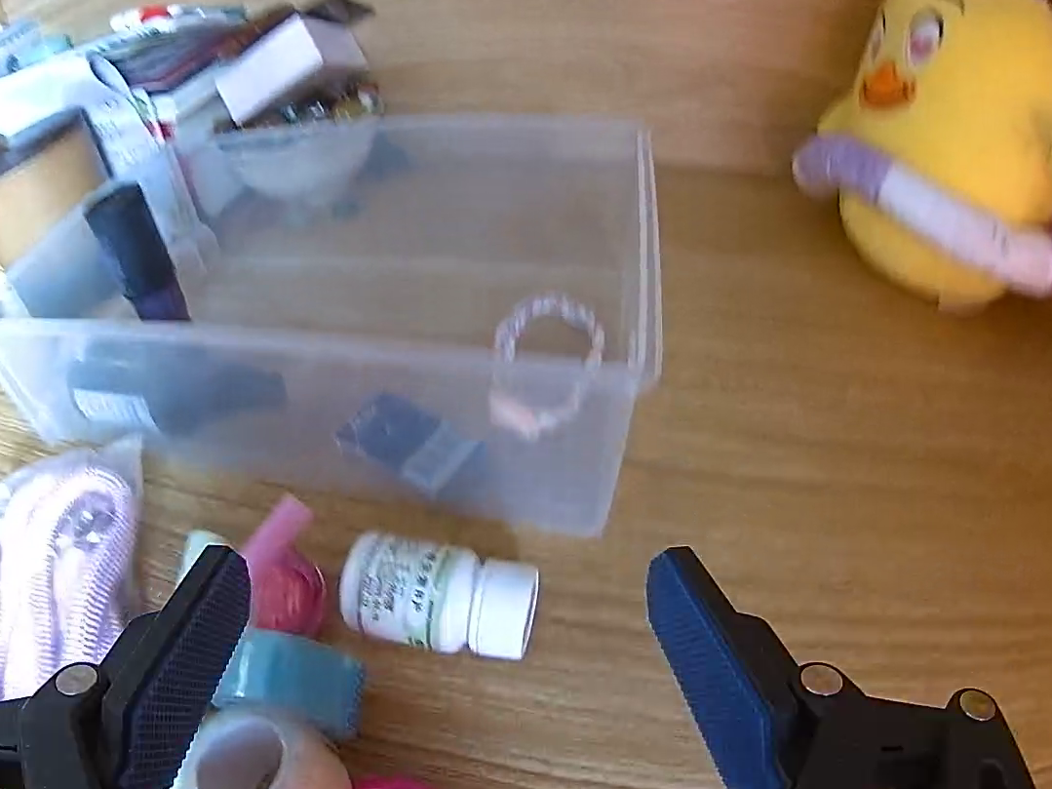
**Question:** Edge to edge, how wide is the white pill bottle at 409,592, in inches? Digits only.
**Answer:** 1.1

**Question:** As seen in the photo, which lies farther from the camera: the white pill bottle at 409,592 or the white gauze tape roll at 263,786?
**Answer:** white pill bottle

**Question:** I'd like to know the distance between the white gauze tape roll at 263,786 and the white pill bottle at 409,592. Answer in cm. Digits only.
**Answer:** 6.2

